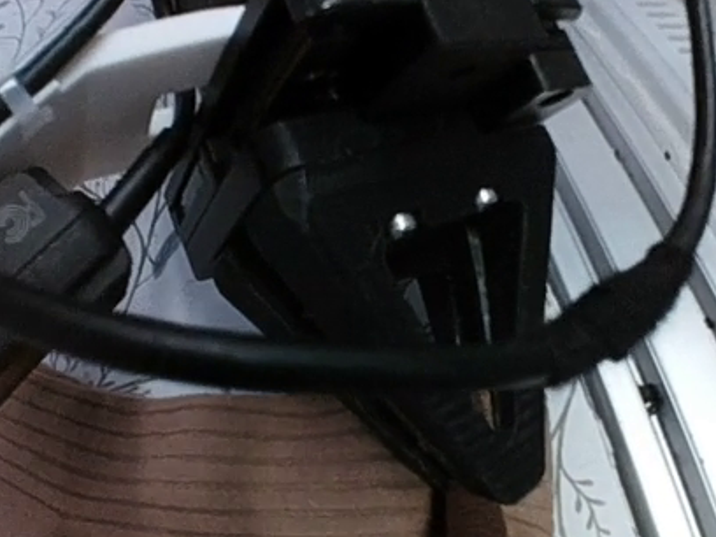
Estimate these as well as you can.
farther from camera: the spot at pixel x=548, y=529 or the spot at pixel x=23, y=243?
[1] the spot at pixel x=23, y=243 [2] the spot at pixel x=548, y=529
[2]
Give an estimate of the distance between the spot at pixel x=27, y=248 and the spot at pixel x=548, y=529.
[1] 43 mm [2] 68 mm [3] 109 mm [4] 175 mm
[3]
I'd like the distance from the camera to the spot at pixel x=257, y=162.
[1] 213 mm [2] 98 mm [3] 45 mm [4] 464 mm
[2]
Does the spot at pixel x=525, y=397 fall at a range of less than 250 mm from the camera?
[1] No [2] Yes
[2]
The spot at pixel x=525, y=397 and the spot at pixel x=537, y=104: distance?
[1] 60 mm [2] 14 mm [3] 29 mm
[1]
